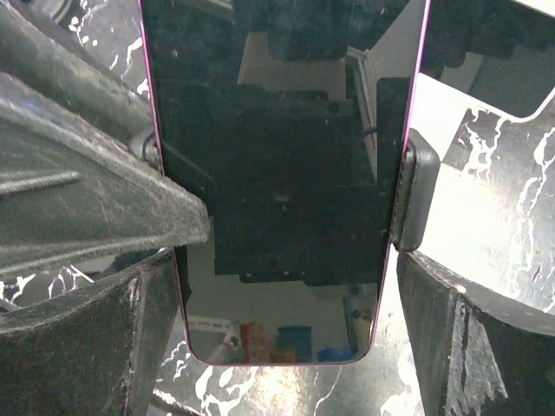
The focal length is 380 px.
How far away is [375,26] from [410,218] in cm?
5.5

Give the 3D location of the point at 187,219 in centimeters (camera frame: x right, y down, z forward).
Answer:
(-2.5, 0.3, 10.6)

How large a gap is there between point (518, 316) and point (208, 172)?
0.085 metres

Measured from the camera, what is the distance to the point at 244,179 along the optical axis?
0.109m

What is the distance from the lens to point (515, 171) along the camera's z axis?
0.325 m

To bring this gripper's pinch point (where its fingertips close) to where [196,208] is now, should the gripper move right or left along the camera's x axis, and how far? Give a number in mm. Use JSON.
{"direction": "left", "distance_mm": 27}

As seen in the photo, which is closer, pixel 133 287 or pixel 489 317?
pixel 489 317

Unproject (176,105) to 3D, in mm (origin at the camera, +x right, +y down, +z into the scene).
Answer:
(-26, -27, 101)

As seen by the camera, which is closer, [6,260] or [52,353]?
[52,353]

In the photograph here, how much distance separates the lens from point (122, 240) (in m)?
0.107

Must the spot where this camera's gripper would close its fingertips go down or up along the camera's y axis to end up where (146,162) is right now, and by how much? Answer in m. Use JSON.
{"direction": "up", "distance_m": 0.032}

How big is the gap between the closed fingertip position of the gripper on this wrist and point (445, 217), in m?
0.226

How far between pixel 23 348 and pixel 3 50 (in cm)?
9.0

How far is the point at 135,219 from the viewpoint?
0.344 ft

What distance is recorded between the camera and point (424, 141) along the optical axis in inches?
4.31

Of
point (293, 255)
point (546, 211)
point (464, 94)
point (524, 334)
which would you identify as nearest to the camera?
point (524, 334)

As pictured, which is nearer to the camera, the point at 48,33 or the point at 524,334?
the point at 524,334

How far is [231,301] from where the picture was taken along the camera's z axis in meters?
0.127

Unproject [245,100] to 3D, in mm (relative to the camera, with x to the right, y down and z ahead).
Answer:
(-8, -28, 99)

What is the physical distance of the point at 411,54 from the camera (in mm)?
93

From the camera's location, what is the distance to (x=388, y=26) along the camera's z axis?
9.0 centimetres

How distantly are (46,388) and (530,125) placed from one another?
0.399 m

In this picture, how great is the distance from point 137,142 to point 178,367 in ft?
0.863

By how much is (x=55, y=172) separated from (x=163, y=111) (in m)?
0.030

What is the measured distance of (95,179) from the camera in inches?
3.88

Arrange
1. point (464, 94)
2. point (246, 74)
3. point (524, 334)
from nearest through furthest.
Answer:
point (524, 334), point (246, 74), point (464, 94)

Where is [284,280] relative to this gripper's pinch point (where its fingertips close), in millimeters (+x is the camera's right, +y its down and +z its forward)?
(-2, 5, -26)
